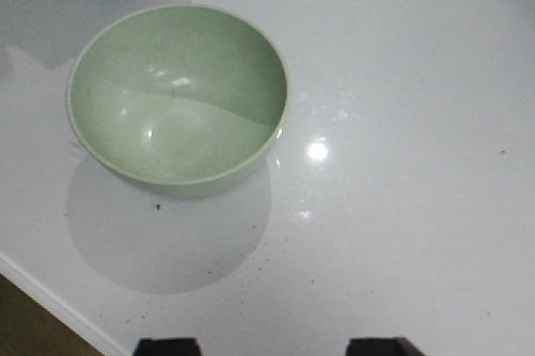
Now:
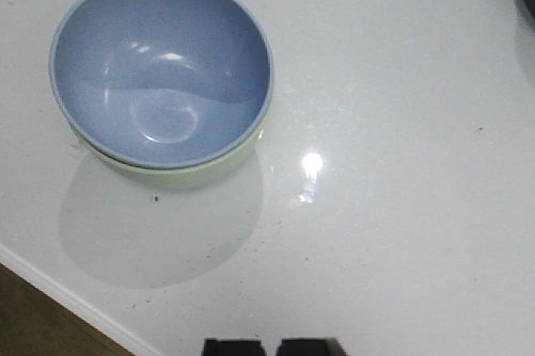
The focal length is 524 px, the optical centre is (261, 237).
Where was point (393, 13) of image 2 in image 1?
[417, 20]
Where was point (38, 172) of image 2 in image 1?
[36, 170]
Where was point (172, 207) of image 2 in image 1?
[174, 216]
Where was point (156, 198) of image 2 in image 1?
[158, 206]
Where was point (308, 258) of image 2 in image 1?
[312, 279]
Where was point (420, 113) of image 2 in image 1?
[438, 130]
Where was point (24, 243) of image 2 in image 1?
[17, 246]
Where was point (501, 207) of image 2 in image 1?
[517, 236]
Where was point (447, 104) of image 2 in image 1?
[468, 123]
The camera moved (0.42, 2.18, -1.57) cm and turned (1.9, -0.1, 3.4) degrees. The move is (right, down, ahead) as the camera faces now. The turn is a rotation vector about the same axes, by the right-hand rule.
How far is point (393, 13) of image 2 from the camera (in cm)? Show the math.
Same point in image 1: (417, 20)
Lens distortion: small
Without the rotation = (417, 20) rotated by (-1.9, 0.1, -3.4) degrees = (403, 31)
Shift in y = 31 − 13 = 18 px
Pixels from centre = 31 − 237 = -206 px
Depth = (focal length × move down − pixels from centre × move ahead) ÷ shift = (524 × 2.18 − (-206) × (-1.57)) ÷ 18 = (1142.32 − 323.42) ÷ 18 = 818.9 ÷ 18 = 45.5 cm
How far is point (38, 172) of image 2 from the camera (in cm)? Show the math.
Same point in image 1: (36, 170)
Lens distortion: small
Without the rotation = (36, 170) rotated by (-1.9, 0.1, -3.4) degrees = (35, 201)
Shift in y = 201 − 172 = 29 px
Pixels from centre = 201 − 237 = -36 px
Depth = (focal length × move down − pixels from centre × move ahead) ÷ shift = (524 × 2.18 − (-36) × (-1.57)) ÷ 29 = (1142.32 − 56.52) ÷ 29 = 1085.8 ÷ 29 = 37.4 cm
